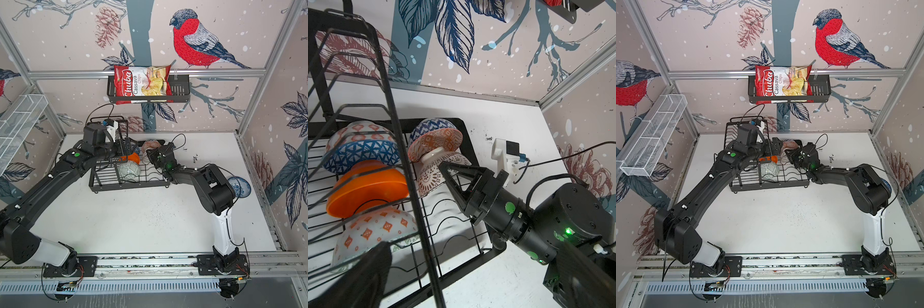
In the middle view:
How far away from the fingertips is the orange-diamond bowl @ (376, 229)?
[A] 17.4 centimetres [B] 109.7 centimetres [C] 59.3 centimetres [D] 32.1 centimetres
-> A
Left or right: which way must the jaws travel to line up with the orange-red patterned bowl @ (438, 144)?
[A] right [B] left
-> B
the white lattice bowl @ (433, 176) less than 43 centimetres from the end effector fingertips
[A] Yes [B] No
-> A
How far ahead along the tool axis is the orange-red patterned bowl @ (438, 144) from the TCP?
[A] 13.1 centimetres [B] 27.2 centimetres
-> B
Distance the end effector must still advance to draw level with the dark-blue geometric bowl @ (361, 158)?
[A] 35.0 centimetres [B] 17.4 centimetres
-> B
